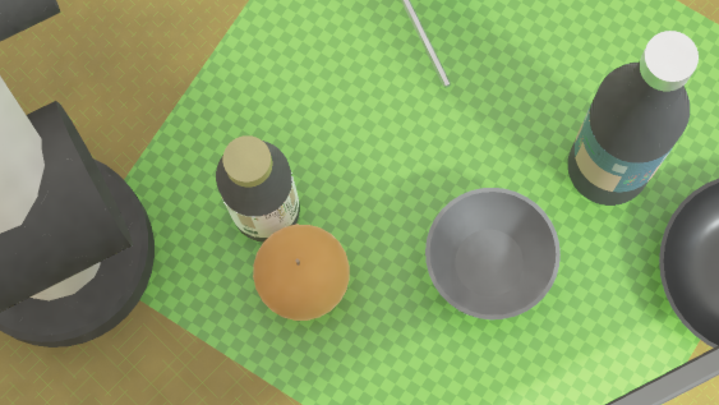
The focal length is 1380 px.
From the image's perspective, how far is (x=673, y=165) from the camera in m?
0.997

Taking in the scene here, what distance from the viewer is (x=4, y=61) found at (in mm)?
1029

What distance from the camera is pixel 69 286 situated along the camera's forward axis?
0.931m

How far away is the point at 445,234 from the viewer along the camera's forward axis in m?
0.972

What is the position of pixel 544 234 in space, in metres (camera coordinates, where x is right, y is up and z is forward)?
(0.129, -0.022, 0.961)

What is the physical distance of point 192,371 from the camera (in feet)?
3.184

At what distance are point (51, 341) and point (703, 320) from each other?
45.0 centimetres

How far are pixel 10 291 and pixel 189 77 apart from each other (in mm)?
246

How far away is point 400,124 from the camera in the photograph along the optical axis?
1.010m

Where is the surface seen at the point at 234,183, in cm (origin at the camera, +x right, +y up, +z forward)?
(-8.0, 1.2, 88.3)

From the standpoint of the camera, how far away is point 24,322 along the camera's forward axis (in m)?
0.946

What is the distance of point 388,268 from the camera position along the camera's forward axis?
3.229 ft

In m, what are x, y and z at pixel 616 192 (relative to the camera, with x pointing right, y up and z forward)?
(0.178, 0.007, 0.954)

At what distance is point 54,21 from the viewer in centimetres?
103.5
